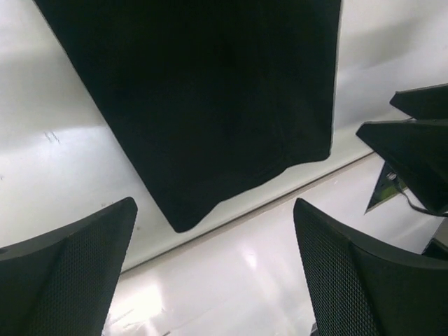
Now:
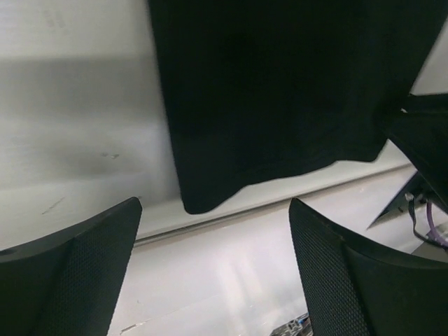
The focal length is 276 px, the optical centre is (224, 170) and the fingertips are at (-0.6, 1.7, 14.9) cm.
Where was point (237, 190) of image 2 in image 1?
[212, 208]
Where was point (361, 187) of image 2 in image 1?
[334, 179]
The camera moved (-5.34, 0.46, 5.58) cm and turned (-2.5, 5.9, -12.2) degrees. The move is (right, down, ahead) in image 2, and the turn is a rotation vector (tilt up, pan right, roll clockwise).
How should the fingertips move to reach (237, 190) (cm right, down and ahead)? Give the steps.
In image 1: (212, 208)
Lens distortion: small
With the camera's turn undone = (212, 208) rotated by (2.5, -5.9, 12.2) degrees = (177, 190)
Shift in x = 177 - 237 = -60 px
Pixels from centre = 177 - 224 = -47 px
Depth = (focal length · move right - pixels from centre · move ahead) / shift = (276 · (-5.34) - (-47) · 5.58) / (-60) = (-1473.84 - (-262.26)) / (-60) = -1211.58 / (-60) = 20.2 cm
Right of the camera = (x - centre x) · depth / focal length = (237 - 224) · 20.2 / 276 = 1.0 cm
Down from the camera = (y - centre y) · depth / focal length = (190 - 170) · 20.2 / 276 = 1.5 cm
Offset = (right, down, depth) - fingertips = (1.0, 1.5, 20.2) - (-0.6, 1.7, 14.9) = (1.6, -0.2, 5.3) cm
If I closed now, would that point be between the fingertips? no
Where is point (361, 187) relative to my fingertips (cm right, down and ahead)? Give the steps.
In image 1: (334, 179)
Lens distortion: small
With the camera's turn undone = (334, 179) rotated by (2.5, -5.9, 12.2) degrees = (299, 186)
Shift in x = 299 - 361 = -62 px
Pixels from centre = 299 - 224 = 75 px
Depth = (focal length · move right - pixels from centre · move ahead) / shift = (276 · (-5.34) - 75 · 5.58) / (-62) = (-1473.84 - 418.5) / (-62) = -1892.34 / (-62) = 30.5 cm
Right of the camera ≈ 15.3 cm
Down from the camera ≈ 1.9 cm
Offset = (right, down, depth) - fingertips = (15.3, 1.9, 30.5) - (-0.6, 1.7, 14.9) = (15.9, 0.2, 15.6) cm
If I closed now, would that point be between the fingertips? no
